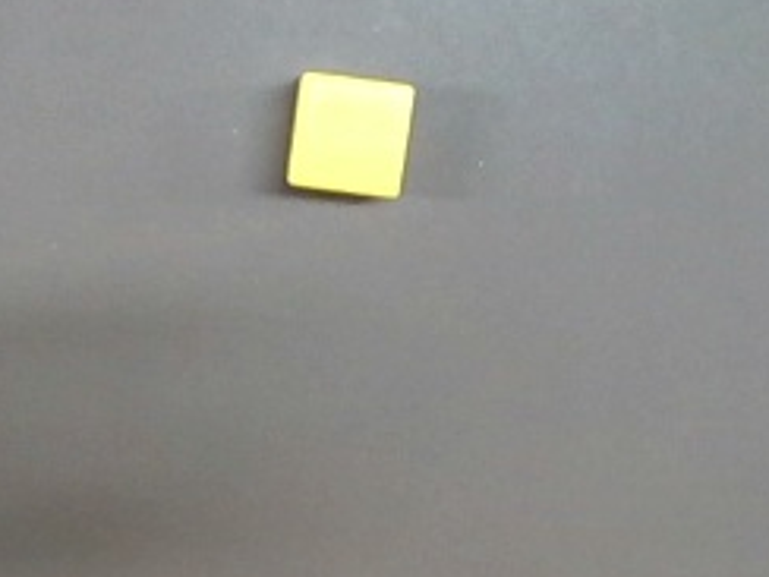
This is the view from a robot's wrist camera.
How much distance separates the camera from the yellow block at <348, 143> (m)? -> Roughly 0.541 m.
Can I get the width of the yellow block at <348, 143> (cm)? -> roughly 5.0 cm
